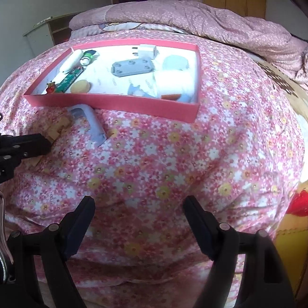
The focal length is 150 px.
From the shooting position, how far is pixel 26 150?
0.353 feet

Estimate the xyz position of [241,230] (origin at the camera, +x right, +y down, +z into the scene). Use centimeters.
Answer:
(8.1, 6.6, 10.1)

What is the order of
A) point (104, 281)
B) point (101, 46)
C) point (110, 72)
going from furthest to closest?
point (101, 46) > point (110, 72) > point (104, 281)

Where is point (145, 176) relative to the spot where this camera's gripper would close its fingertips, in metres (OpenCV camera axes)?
(0.003, -0.021, 0.010)

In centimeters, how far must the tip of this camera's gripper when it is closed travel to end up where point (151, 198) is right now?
1.0

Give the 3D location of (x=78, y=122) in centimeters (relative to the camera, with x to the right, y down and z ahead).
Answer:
(-9.7, -4.1, 16.7)

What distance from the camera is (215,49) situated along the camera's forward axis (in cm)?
35.9

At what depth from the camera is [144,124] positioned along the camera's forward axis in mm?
164

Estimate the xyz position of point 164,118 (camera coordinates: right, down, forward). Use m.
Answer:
(0.012, -0.041, 0.166)

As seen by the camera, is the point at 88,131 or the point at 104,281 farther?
the point at 88,131

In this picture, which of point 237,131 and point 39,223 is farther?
point 237,131

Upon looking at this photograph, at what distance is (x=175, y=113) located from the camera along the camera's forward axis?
15.3cm

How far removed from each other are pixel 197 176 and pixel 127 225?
7.9 centimetres

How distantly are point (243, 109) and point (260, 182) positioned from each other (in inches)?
3.95

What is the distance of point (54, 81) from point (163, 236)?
315mm

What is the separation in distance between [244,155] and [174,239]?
10.5 cm

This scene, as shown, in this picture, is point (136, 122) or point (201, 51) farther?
point (201, 51)

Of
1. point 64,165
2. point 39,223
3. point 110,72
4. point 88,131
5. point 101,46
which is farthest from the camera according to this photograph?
point 101,46

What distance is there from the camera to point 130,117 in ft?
0.551

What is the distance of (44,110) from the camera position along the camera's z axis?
18.2 centimetres

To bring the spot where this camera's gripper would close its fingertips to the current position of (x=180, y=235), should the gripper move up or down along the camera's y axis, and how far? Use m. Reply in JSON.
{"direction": "down", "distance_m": 0.025}

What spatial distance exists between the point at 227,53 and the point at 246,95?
1.039 feet

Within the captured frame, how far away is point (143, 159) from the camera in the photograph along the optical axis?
0.478 ft

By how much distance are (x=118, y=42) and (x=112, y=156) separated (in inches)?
9.56

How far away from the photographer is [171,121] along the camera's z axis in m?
0.164

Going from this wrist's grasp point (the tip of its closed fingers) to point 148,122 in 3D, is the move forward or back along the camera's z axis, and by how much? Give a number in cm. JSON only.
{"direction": "forward", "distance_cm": 3.8}

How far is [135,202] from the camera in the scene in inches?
4.94
